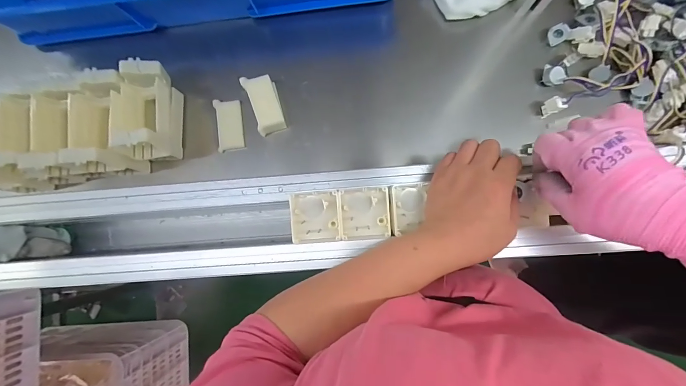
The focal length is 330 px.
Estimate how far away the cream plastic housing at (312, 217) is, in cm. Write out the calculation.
Edges: (315, 191), (315, 242)
True size ≈ 5.3 cm
Size in the image = 242 - 191 = 51 px
Distance = focal length · true size / size in the image = 330 · 5.3 / 51 = 34.3 cm
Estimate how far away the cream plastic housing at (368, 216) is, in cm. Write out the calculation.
Edges: (366, 187), (366, 239)
True size ≈ 5.3 cm
Size in the image = 239 - 187 = 52 px
Distance = focal length · true size / size in the image = 330 · 5.3 / 52 = 33.6 cm
